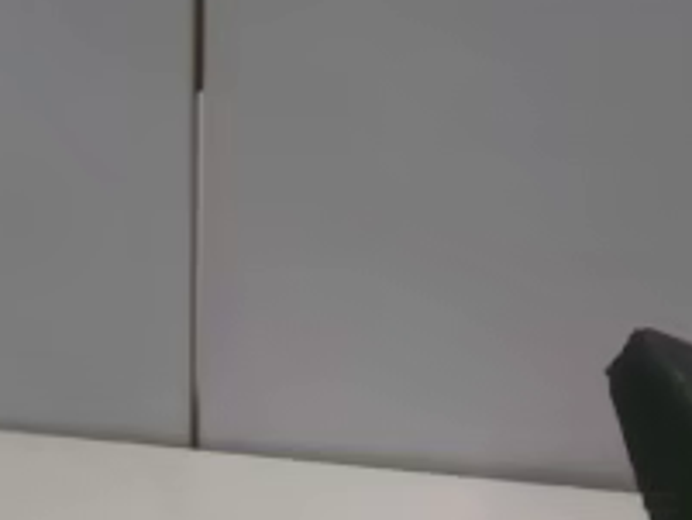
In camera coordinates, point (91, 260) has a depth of 41 centimetres.
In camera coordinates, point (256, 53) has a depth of 36 centimetres.
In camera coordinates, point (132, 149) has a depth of 38 centimetres.
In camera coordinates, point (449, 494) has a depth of 46 centimetres.
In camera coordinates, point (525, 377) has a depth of 44 centimetres.
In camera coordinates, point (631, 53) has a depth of 36 centimetres.
